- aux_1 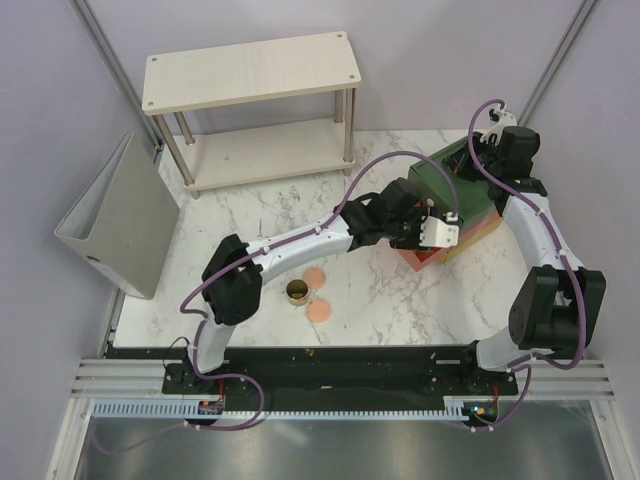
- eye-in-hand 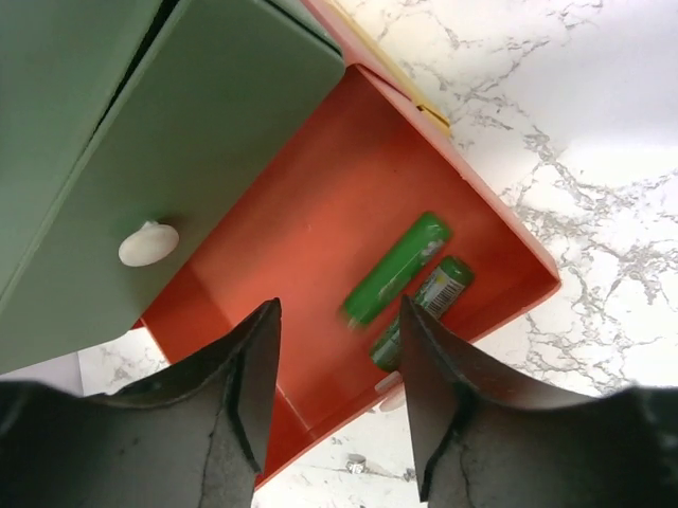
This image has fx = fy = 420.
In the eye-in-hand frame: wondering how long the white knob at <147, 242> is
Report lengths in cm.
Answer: Along its longest axis, the white knob at <147, 242> measures 2 centimetres.
